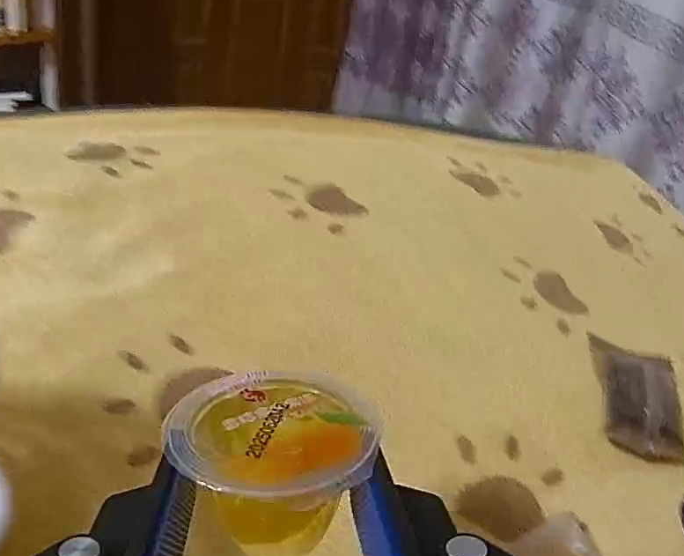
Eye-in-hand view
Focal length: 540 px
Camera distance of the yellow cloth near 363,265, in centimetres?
32.4 cm
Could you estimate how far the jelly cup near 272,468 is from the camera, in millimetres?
98 mm
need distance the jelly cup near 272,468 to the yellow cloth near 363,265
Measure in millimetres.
232 mm
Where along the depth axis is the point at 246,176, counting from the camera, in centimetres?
37.8 cm
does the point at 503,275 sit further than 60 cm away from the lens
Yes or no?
no
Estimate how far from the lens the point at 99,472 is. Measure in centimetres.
18.4 cm
